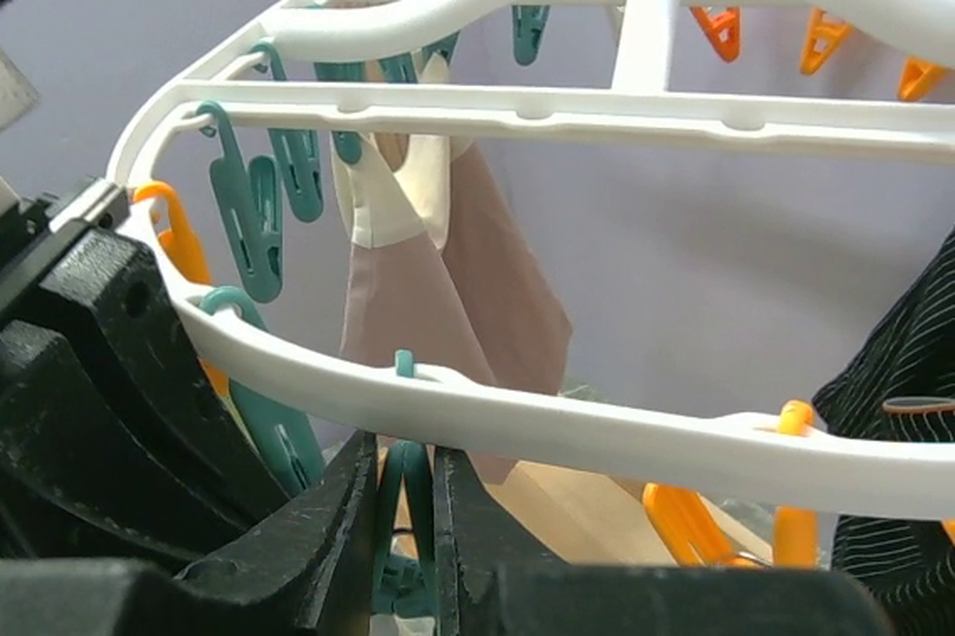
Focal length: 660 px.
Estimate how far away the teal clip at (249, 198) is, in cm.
25.5
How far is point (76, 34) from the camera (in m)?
0.530
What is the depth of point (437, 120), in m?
0.216
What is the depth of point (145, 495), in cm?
13.9
